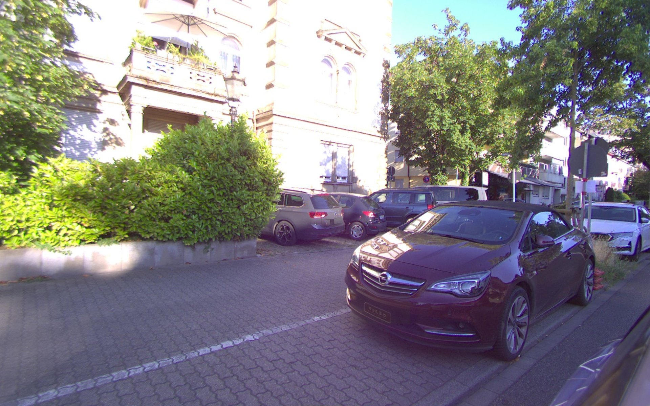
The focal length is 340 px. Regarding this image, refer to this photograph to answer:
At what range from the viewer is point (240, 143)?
6.63m

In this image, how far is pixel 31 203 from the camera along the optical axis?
509cm

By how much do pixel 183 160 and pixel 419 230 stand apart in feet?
15.1

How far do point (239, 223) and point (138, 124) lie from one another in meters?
8.08

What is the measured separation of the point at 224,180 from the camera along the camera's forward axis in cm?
629

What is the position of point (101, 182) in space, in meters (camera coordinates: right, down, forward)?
(-3.37, -0.24, 5.17)

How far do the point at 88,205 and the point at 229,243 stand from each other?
8.18ft

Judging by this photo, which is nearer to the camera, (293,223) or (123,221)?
(123,221)

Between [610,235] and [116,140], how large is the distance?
14.8 meters

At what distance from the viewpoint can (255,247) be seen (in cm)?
745

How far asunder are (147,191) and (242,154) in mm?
1986

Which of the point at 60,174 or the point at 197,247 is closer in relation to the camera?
the point at 60,174

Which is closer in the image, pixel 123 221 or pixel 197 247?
pixel 123 221

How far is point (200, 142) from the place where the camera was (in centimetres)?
618

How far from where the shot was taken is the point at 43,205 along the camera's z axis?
4.88m

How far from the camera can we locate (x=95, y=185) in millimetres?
5338

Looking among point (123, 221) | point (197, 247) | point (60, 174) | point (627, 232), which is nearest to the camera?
point (60, 174)

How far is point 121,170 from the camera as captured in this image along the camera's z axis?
5.62 metres

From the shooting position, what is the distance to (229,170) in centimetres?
691

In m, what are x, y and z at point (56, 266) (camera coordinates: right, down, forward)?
(-3.95, 0.98, 5.02)

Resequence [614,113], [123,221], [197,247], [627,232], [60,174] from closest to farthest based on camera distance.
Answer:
1. [60,174]
2. [123,221]
3. [197,247]
4. [627,232]
5. [614,113]

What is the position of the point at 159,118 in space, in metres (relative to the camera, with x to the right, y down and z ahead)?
(-6.13, -2.95, 12.76)

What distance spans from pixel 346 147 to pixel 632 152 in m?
22.4
